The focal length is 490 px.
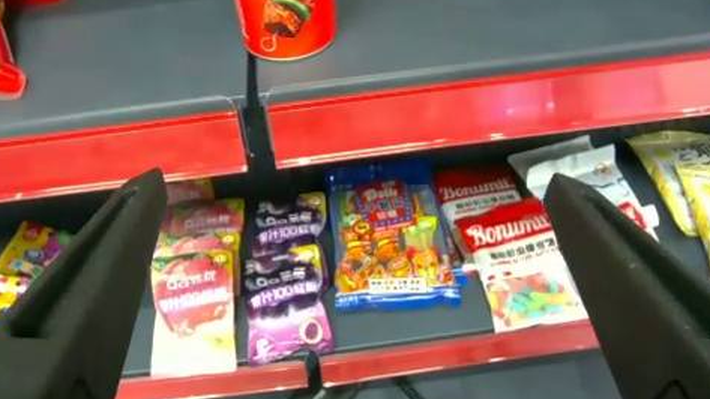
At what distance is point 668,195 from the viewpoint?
0.757 meters

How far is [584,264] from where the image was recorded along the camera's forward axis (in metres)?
0.111

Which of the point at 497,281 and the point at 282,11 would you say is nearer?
the point at 282,11

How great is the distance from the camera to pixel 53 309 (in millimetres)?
80

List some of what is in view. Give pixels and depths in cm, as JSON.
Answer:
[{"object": "snack packets", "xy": [391, 233], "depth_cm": 69.3}]

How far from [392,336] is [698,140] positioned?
60.0 cm

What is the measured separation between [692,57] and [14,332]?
0.372m

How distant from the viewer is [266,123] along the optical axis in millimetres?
302

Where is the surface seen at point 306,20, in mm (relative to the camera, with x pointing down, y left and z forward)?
(-113, 31, 310)

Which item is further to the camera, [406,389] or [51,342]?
[406,389]

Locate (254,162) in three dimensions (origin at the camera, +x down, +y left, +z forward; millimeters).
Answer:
(-23, 66, 315)

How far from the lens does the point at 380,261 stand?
0.665m

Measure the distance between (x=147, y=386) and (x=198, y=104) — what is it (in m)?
0.466

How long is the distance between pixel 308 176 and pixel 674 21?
0.516 metres

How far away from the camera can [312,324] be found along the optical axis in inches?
24.67

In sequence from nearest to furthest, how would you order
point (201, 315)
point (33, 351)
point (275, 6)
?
1. point (33, 351)
2. point (275, 6)
3. point (201, 315)

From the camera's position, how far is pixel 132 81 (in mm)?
318

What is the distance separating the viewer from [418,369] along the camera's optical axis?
25.43 inches
